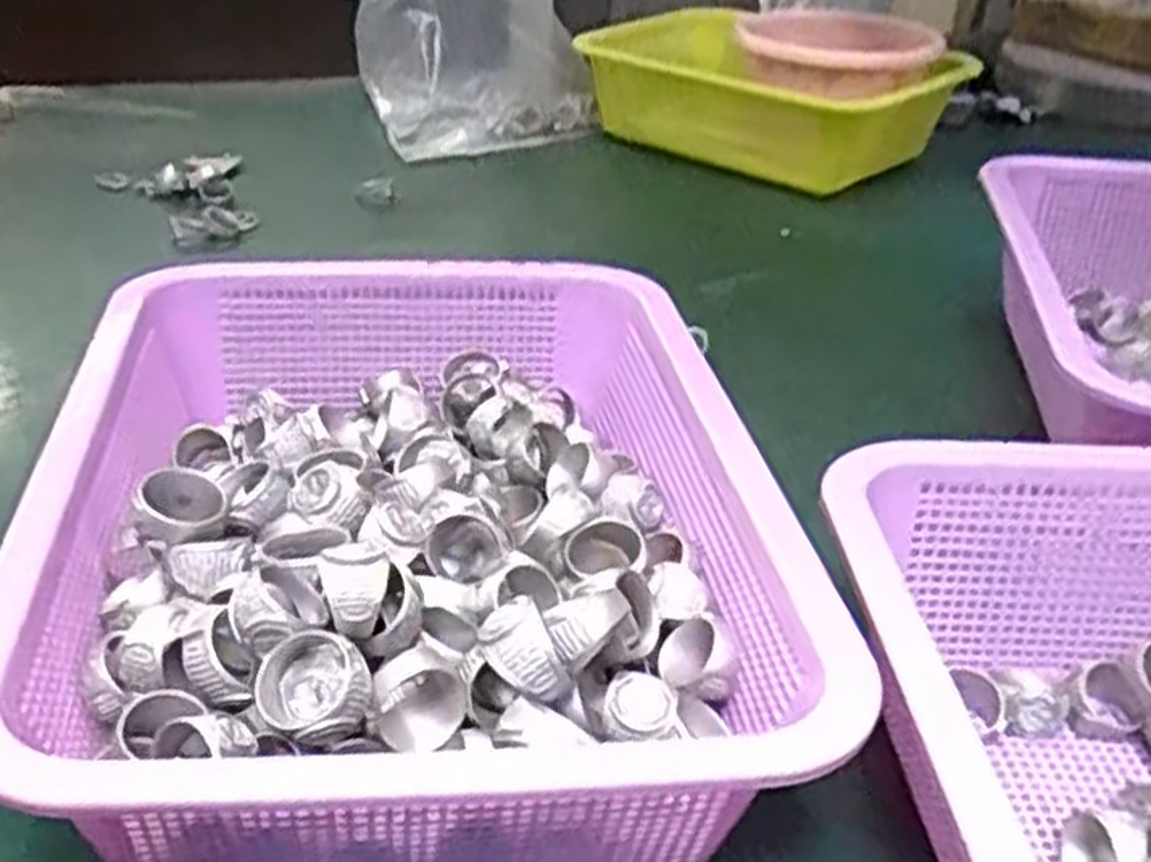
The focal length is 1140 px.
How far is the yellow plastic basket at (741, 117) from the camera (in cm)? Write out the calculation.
Edges: (574, 49), (941, 117)
Actual size ≈ 28.8 cm
Size in pixels = sqrt((941 - 574)^2 + (117 - 49)^2) = 373 px
Depth = focal length * actual size / size in pixels = 1140 * 28.8 / 373 = 88.0 cm
